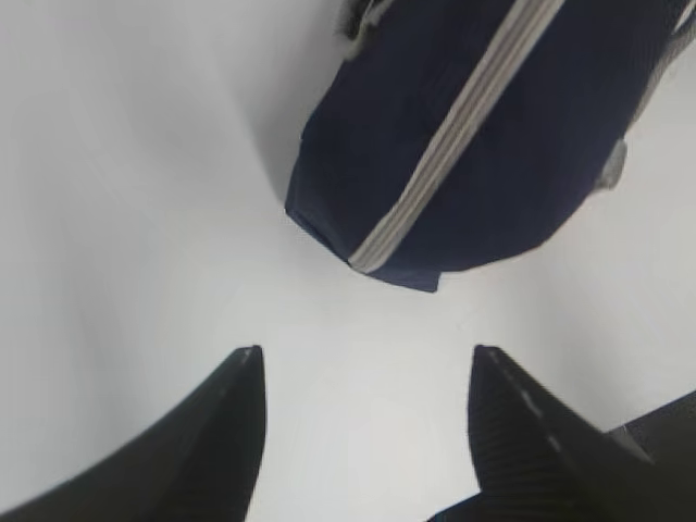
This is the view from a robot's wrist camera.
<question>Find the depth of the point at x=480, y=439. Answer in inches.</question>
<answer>About 4.4 inches.</answer>
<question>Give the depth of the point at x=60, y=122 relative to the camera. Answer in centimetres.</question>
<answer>About 45.5 centimetres.</answer>
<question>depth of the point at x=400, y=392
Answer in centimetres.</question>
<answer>About 44.5 centimetres.</answer>
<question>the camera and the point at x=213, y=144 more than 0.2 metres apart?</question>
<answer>Yep.</answer>
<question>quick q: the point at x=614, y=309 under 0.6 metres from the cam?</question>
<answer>Yep.</answer>
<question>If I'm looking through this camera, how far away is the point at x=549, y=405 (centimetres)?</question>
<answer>About 9.2 centimetres.</answer>
